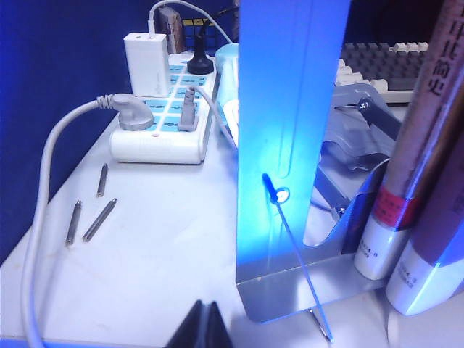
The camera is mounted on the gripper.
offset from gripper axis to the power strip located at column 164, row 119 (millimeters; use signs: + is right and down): [-79, 49]
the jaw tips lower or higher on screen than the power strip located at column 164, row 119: lower
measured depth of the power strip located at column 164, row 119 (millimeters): 380
